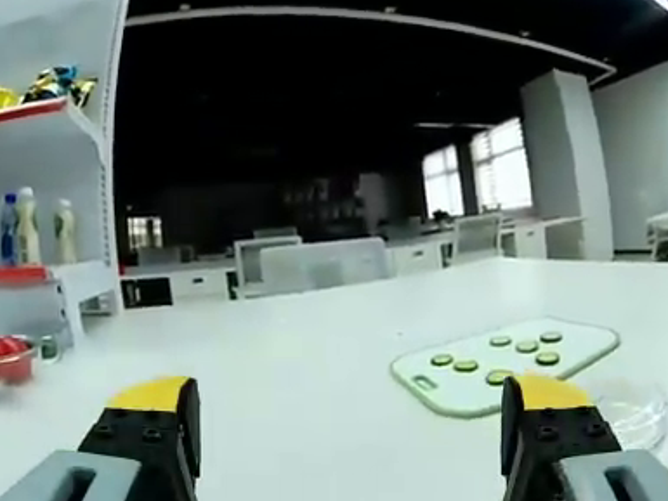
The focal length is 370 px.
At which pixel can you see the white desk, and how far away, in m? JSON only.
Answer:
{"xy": [337, 352], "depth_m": 0.570}

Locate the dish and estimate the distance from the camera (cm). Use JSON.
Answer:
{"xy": [625, 408], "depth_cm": 23.2}

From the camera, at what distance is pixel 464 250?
2718 mm

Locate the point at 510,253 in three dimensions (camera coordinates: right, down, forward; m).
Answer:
(1.612, 0.067, 3.092)

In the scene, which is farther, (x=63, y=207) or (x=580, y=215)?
(x=580, y=215)

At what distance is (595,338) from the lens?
15.34 inches

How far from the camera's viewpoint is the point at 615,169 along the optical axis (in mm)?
3966

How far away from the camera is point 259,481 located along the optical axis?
0.825ft

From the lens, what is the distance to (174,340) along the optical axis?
0.688m

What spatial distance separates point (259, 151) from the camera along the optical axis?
403.9 cm

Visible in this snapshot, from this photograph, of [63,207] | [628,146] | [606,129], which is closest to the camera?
[63,207]

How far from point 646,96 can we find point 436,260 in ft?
12.879

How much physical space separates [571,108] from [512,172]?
1.441m

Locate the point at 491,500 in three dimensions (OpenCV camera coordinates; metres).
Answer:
(0.103, 0.175, 0.191)

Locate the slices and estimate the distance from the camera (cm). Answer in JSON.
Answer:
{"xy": [500, 342], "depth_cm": 46.5}

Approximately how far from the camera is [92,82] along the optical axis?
0.845m

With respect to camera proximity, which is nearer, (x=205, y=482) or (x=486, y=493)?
(x=486, y=493)

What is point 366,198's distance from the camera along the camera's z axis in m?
4.423

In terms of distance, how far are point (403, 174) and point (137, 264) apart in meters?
3.356

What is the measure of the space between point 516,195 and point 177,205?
4.535 metres
